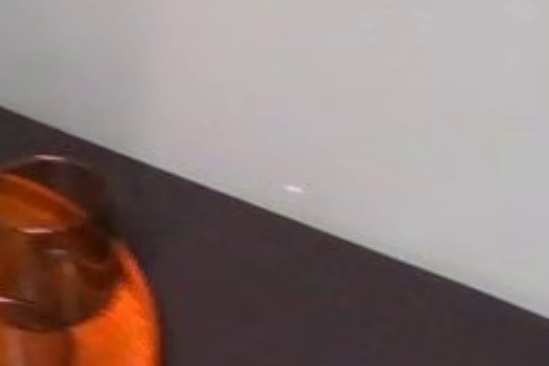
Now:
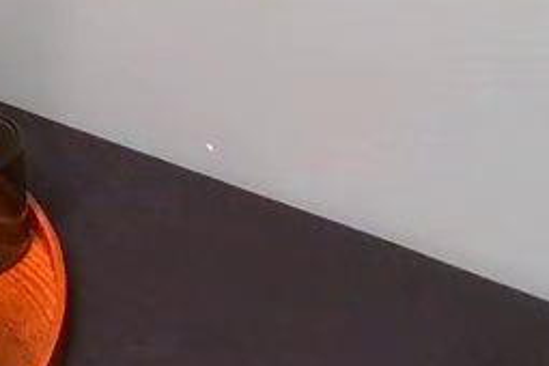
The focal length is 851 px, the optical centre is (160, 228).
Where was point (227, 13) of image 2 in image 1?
[314, 59]
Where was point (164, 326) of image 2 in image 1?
out of view
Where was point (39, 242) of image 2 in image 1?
[130, 288]
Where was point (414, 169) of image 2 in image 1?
[507, 218]
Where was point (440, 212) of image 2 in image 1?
[533, 262]
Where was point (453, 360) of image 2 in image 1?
out of view
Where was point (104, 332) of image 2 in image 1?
out of view
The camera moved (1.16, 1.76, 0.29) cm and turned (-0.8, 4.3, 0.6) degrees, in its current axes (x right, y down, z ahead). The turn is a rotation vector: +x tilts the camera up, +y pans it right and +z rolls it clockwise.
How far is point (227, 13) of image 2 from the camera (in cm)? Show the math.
Match in image 1: (314, 59)
Lens distortion: small
Corrected for the turn = (314, 59) rotated by (0.8, -4.3, -0.6) degrees = (247, 47)
Parallax in y = 47 − 13 = 34 px
Pixels from centre = 47 − 228 = -181 px
Depth = (focal length × move down − pixels from centre × move ahead) ÷ parallax = (851 × 1.76 − (-181) × 0.29) ÷ 34 = (1497.76 − (-52.49)) ÷ 34 = 1550.25 ÷ 34 = 45.6 cm
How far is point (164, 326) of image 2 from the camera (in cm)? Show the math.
Match in image 1: out of view, so can't triangulate
Depth by eye ≈ 38.2 cm
